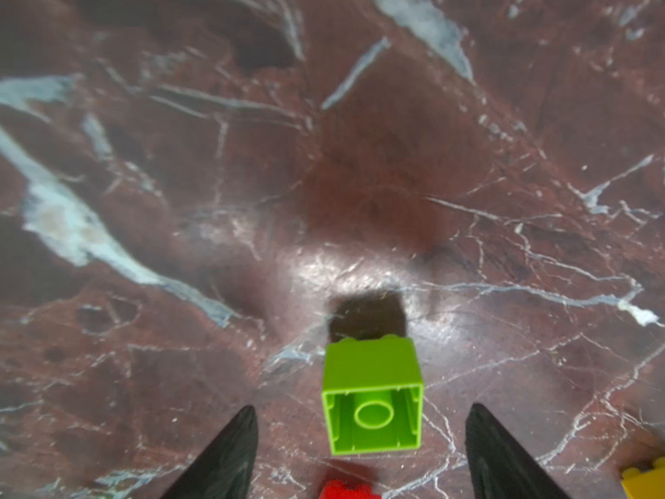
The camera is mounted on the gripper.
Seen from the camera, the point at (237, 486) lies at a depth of 3.3 inches.
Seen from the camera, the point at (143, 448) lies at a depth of 5.9 inches.
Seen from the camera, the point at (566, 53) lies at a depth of 2.7 inches.
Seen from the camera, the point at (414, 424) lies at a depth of 3.9 inches.
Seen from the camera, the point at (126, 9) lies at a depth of 2.9 inches.
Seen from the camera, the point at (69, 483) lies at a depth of 6.4 inches.
